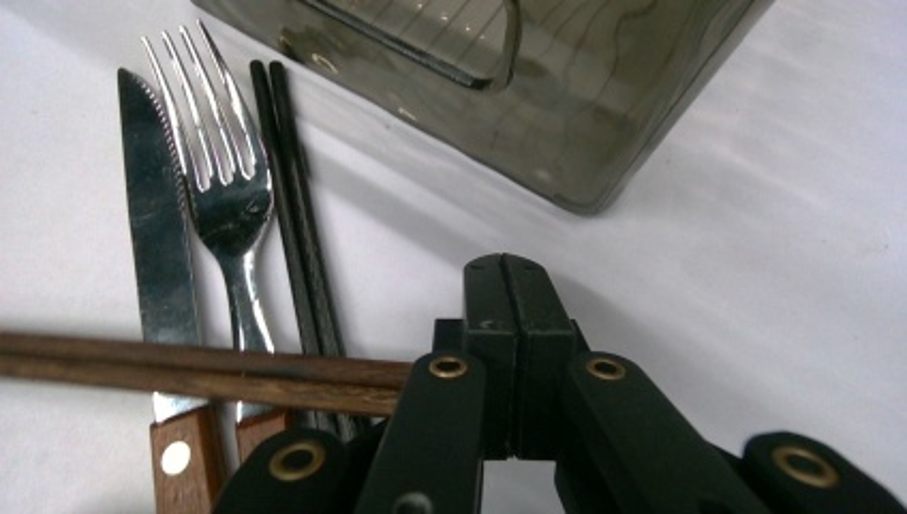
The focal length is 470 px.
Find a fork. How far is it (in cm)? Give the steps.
Position in the image: (227, 176)
Endpoints: (191, 198), (268, 177)
Size in the image = √((268 − 191)² + (198 − 177)²) = 80 px
Real size ≈ 2.1 cm
Depth = focal length × real size / size in the image = 470 × 2.1 / 80 = 12.3 cm
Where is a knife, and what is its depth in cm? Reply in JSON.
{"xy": [187, 455], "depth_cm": 9.9}
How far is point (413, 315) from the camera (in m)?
0.12
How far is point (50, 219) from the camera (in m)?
0.13
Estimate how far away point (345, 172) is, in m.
0.13
